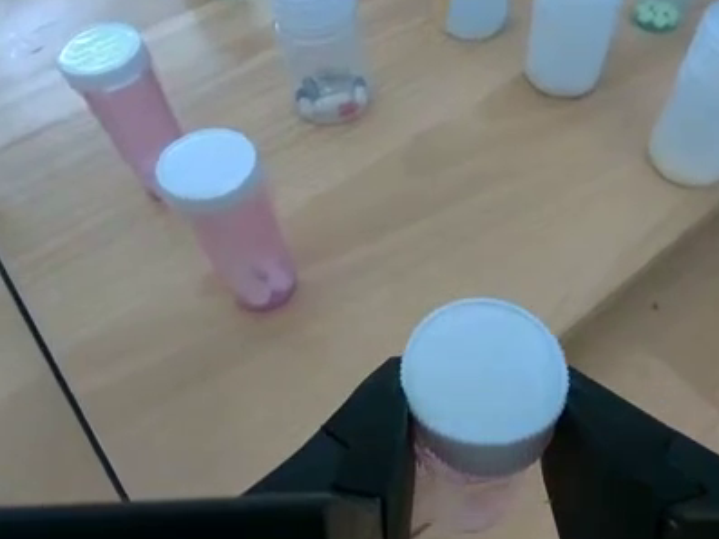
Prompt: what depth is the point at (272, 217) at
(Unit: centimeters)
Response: 18.6cm

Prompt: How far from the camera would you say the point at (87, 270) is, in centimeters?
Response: 22.8cm

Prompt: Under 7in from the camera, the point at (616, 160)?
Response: no

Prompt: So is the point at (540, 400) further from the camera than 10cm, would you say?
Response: no

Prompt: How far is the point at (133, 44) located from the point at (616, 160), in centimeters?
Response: 18.4cm

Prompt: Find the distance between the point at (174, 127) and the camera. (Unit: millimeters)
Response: 234mm

